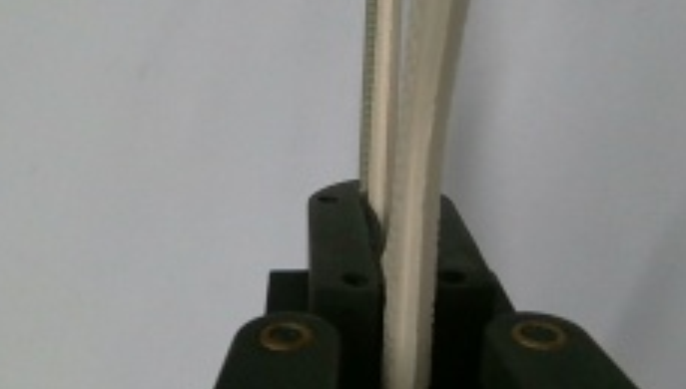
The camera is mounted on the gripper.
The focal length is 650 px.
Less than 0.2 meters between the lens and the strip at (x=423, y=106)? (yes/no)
Yes

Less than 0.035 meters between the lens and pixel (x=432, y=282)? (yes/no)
No

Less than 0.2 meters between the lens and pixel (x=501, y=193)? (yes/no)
Yes

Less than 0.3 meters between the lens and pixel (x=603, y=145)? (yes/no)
Yes

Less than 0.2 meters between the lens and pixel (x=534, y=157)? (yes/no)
Yes

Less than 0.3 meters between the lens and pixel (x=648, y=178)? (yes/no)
Yes

